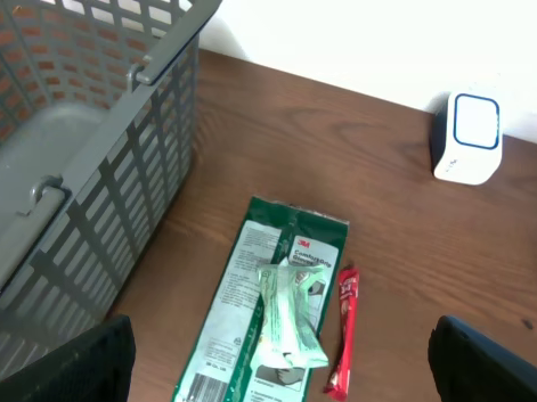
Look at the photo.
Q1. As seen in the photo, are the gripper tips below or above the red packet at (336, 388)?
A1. The gripper tips appear above the red packet at (336, 388) in the photo.

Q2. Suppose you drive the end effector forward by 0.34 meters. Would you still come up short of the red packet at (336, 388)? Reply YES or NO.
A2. NO

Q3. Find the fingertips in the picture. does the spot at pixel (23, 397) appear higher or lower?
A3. In the picture, the spot at pixel (23, 397) appears lower than the fingertips.

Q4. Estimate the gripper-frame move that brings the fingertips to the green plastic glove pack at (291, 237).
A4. Go 0.016 meters to the right, 0.182 meters down and 0.351 meters forward.

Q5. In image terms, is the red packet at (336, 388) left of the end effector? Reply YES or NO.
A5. NO

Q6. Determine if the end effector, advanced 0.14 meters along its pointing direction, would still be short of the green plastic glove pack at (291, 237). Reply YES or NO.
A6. YES

